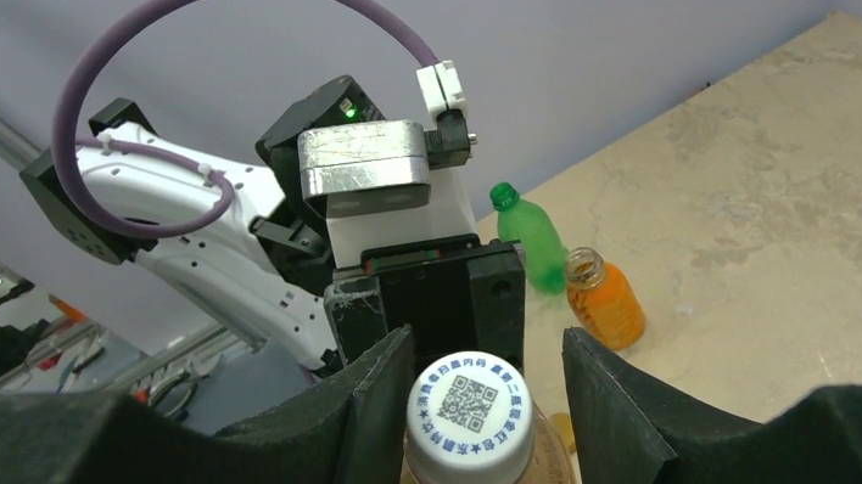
If I slice the image with a vertical cut through the gripper, which piece, left or right, would contain the small orange bottle near x=600, y=296?
right
To touch the green bottle near x=525, y=225, would the camera have to travel farther than the white cap near x=468, y=409 is from it?
yes
For an observer way out past the white cap near x=468, y=409 and the green cap near x=504, y=196, facing the camera, which would be the background object, the green cap near x=504, y=196 or the white cap near x=468, y=409?
the white cap
For the longest reach from an image edge to the small orange bottle near x=600, y=296, should the arm enter from the right or left edge?
left
